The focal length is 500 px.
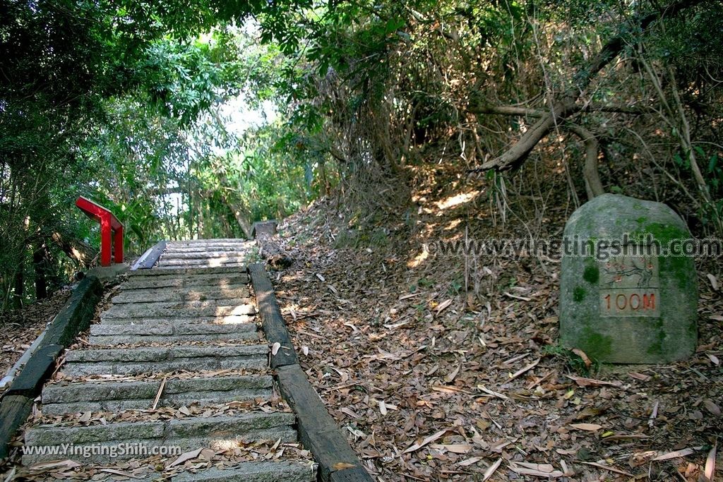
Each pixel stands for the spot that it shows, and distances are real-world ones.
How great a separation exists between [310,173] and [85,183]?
16.5 feet

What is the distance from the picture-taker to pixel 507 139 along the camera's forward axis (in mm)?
6457

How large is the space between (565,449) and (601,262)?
4.81 ft

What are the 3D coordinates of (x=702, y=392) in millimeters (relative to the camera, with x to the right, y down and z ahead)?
(2414, 1076, 3553)

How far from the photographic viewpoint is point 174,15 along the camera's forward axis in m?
6.64

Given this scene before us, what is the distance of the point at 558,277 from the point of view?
5.18 meters

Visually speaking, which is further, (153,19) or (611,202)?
(153,19)

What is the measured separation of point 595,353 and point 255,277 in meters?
4.49

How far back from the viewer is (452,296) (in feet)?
18.6

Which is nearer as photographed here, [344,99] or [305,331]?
[305,331]

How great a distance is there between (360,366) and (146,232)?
10.4 m

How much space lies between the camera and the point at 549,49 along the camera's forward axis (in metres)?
5.73

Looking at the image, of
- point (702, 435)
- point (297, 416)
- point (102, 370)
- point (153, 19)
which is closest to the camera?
point (702, 435)

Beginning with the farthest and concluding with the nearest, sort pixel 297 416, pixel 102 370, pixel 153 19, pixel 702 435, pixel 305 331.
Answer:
pixel 153 19
pixel 305 331
pixel 102 370
pixel 297 416
pixel 702 435

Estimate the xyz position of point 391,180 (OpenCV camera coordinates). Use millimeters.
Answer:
(494, -999, 8250)

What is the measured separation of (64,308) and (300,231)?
5.24 metres

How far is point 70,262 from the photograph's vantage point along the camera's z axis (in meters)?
9.70

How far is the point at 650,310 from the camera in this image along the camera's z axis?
388 centimetres

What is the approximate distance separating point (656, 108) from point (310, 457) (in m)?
4.67

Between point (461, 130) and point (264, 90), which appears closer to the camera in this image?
point (461, 130)

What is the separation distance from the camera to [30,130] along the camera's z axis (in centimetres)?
628

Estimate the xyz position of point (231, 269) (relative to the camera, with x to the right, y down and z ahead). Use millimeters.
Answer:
(-1928, 418, 7422)

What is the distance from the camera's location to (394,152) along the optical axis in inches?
326
